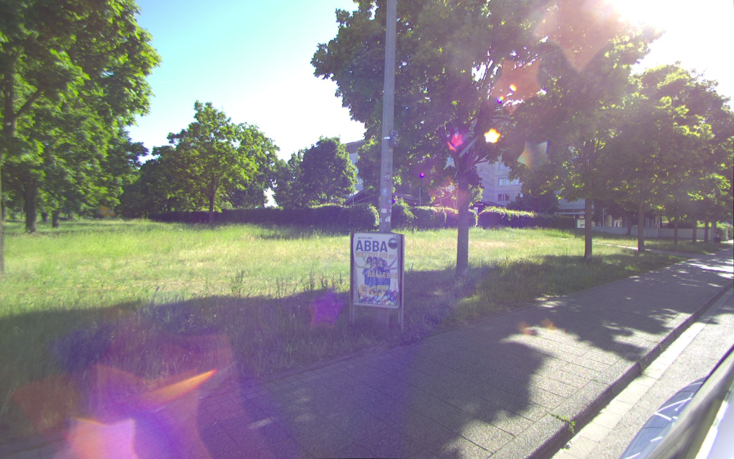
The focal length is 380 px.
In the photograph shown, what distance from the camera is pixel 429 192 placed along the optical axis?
1410 inches

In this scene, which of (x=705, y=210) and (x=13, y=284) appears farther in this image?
(x=705, y=210)

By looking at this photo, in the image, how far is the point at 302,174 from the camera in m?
36.4

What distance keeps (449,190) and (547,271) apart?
34490mm

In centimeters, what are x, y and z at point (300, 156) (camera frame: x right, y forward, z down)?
(-693, 4287, -749)

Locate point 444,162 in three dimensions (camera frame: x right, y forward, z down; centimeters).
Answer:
(182, 843, -133)

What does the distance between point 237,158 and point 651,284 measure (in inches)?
947

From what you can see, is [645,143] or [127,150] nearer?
[645,143]

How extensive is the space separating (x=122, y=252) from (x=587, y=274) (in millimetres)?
14660

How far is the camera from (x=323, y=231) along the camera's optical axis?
88.2ft

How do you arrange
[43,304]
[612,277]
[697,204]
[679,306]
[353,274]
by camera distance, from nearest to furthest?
[353,274], [43,304], [679,306], [612,277], [697,204]

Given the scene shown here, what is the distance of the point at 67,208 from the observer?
20368mm

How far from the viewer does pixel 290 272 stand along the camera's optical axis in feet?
33.1

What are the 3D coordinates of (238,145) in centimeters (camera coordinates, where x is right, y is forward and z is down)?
(-922, 2840, -575)

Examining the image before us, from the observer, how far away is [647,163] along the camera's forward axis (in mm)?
14538

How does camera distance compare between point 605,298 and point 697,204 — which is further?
point 697,204

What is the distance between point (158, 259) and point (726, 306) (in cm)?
1377

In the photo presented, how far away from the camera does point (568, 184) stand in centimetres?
1505

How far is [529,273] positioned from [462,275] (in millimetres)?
2836

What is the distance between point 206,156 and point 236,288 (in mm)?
25076

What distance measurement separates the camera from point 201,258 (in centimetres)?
1240

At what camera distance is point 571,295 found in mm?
7530

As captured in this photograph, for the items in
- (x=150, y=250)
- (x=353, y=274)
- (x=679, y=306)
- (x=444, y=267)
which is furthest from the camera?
(x=150, y=250)
